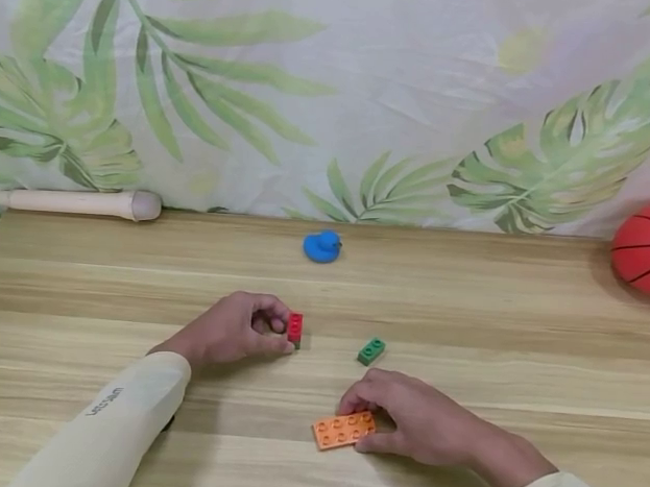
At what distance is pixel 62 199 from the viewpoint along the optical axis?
0.691 metres

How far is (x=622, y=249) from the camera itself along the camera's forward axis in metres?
0.675

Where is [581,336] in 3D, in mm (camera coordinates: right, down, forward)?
(311, 126, 631)

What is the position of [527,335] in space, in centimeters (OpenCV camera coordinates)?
(24.6, 12.5, 62.8)

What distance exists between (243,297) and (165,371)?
0.139 metres

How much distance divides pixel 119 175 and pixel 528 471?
60.7cm

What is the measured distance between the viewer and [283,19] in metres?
0.511

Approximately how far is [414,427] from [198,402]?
0.231 meters

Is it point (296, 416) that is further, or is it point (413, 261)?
point (413, 261)

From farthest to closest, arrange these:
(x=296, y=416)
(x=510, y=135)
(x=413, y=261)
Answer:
1. (x=413, y=261)
2. (x=510, y=135)
3. (x=296, y=416)

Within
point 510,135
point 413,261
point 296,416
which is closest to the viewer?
point 296,416

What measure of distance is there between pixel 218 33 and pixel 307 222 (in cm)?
31.5

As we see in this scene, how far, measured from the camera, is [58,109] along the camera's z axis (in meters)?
0.556

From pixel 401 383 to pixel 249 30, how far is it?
0.417 metres

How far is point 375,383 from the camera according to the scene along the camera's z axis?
19.61 inches

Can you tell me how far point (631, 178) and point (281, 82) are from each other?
17.93 inches

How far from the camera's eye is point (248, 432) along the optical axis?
0.507 meters

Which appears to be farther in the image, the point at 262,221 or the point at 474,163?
the point at 262,221

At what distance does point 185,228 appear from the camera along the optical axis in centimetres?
71.9

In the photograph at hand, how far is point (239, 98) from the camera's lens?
591 mm

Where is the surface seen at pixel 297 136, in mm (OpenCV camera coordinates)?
(-35, -144, 627)

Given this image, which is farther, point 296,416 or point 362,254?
point 362,254

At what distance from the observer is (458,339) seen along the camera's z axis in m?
0.616
